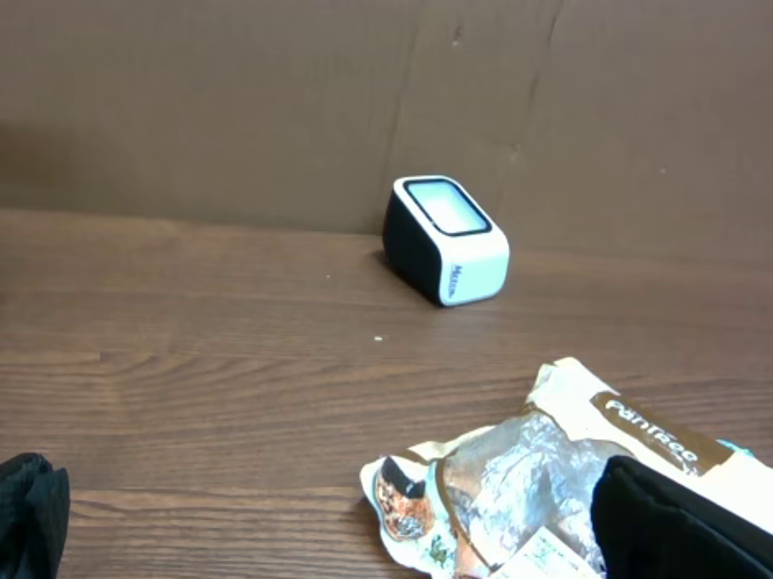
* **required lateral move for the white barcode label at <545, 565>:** right
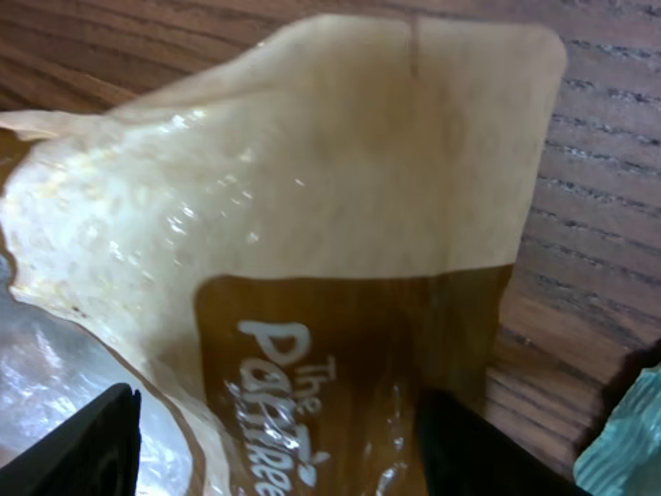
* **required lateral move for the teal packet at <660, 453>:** right
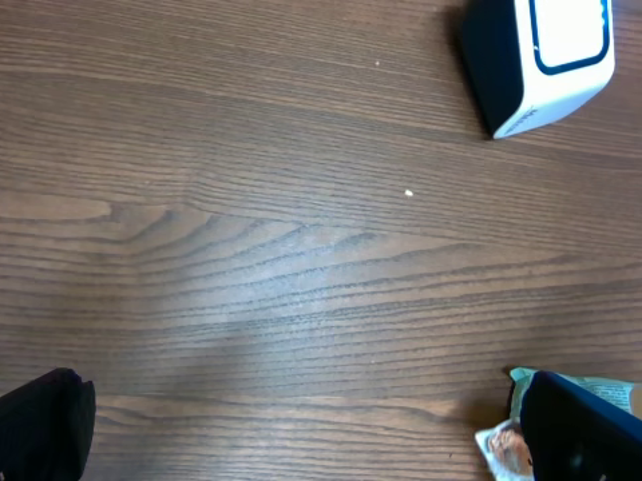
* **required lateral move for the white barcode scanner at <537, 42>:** right
